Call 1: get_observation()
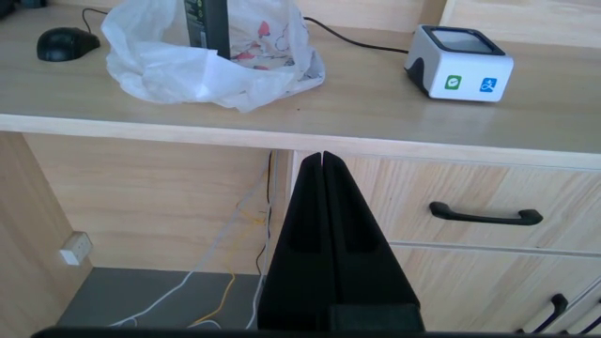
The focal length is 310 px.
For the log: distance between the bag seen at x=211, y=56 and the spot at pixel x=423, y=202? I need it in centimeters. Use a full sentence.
Measured in 3D, the distance from the bag seen at x=211, y=56 to the spot at pixel x=423, y=202 is 26.2 cm.
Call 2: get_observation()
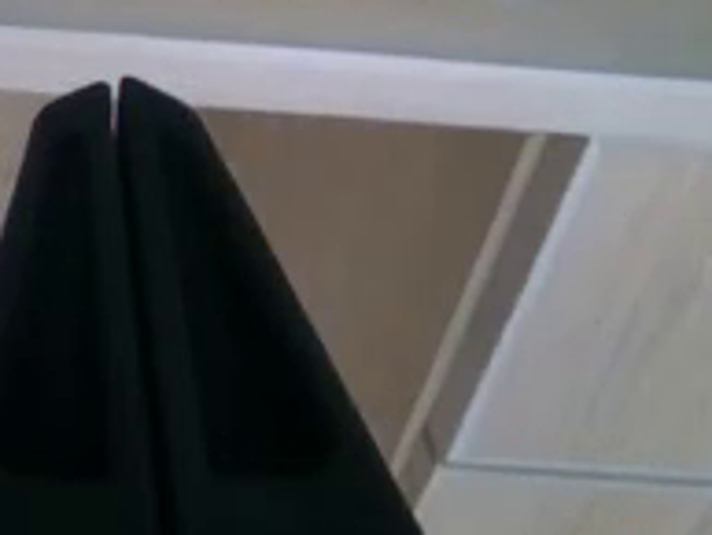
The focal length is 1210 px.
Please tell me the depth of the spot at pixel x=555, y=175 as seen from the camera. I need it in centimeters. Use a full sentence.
The camera's distance to the spot at pixel x=555, y=175 comes out to 35.3 cm.
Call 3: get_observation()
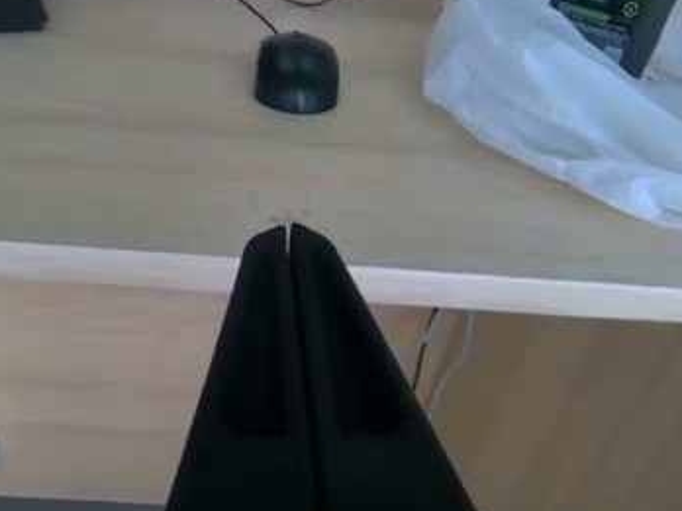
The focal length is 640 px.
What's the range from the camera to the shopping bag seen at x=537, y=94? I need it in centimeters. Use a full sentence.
The camera is separated from the shopping bag seen at x=537, y=94 by 35.8 cm.
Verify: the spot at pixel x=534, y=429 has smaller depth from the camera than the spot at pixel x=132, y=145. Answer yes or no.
No.
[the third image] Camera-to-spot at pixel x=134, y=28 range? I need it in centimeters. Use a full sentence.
From the lens, the spot at pixel x=134, y=28 is about 48.7 cm away.
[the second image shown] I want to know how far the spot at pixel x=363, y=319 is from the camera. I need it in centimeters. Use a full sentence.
Along the camera's viewing axis, the spot at pixel x=363, y=319 is 46.3 cm out.
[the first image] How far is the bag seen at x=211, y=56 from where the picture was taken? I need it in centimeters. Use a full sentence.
From the lens, the bag seen at x=211, y=56 is about 24.6 cm away.
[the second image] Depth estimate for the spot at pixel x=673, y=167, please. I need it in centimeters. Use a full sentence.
The spot at pixel x=673, y=167 has a depth from the camera of 35.4 cm.
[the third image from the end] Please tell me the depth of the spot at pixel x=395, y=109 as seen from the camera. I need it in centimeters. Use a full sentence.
The image puts the spot at pixel x=395, y=109 at a depth of 33.8 cm.
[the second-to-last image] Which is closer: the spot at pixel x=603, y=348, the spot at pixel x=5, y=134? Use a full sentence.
Of the spot at pixel x=5, y=134 and the spot at pixel x=603, y=348, the one nearer the lens is the spot at pixel x=603, y=348.
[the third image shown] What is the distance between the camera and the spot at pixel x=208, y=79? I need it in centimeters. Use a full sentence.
Looking through the camera, the spot at pixel x=208, y=79 is about 42.6 cm away.
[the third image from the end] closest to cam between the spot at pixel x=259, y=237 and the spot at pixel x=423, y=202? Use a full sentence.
In the depth comparison of the spot at pixel x=259, y=237 and the spot at pixel x=423, y=202, the closer one is the spot at pixel x=423, y=202.
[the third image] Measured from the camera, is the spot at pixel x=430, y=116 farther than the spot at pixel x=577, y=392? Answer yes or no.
No.
